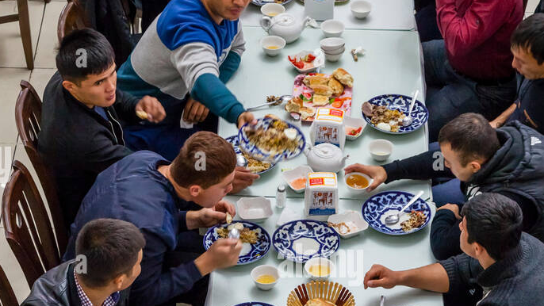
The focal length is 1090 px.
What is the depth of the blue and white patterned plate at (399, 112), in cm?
462.1
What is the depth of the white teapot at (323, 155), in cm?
427.3
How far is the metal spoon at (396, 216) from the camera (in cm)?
413.3
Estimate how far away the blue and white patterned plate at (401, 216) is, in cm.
418.0
